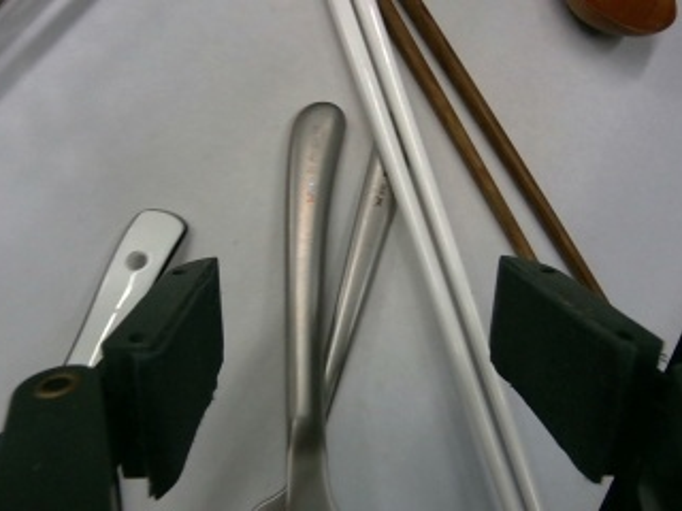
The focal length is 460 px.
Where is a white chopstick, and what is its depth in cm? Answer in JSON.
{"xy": [499, 441], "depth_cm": 14.6}
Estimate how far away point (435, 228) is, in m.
0.160
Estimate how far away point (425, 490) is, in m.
0.140
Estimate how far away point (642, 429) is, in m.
0.067
